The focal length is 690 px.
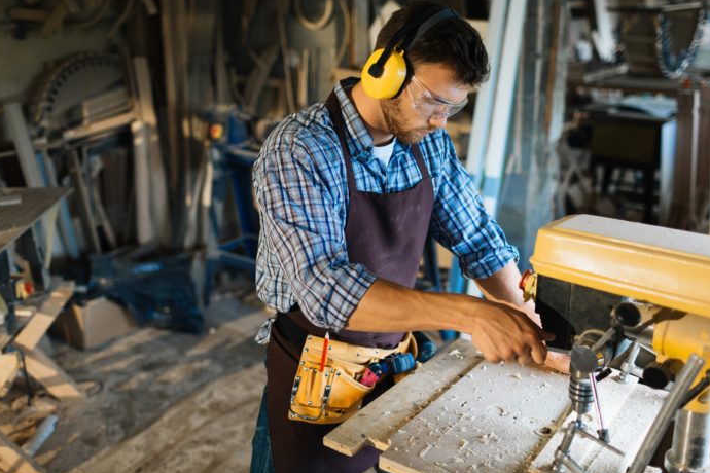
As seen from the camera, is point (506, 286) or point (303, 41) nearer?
point (506, 286)

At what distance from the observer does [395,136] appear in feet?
5.39

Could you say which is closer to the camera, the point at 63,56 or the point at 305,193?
the point at 305,193

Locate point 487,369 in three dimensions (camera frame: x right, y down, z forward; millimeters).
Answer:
(308, 311, 1599)

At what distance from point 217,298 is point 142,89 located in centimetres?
138

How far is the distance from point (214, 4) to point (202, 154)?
3.07ft

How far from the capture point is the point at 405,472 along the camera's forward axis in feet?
4.09

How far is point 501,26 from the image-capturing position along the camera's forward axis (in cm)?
325

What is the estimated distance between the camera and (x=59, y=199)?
3.03 meters

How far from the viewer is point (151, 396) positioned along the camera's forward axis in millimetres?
3353

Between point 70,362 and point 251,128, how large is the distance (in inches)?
69.6

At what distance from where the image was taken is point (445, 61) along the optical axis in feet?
4.71

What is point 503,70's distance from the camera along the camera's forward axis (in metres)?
3.25

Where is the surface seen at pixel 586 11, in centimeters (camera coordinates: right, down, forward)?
(215, -210, 639)

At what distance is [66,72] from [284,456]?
2998 millimetres

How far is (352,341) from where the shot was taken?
1.69 m

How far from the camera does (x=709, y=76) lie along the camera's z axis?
596 centimetres

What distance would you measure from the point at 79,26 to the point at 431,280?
252 centimetres

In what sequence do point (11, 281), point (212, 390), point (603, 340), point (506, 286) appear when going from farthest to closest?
point (212, 390) > point (11, 281) > point (506, 286) > point (603, 340)

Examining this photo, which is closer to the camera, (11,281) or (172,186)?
(11,281)

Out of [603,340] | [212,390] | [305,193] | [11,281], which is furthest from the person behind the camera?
[212,390]

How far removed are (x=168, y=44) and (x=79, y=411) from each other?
222cm

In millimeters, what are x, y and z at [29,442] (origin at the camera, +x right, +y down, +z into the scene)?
(-1377, 873, 2907)
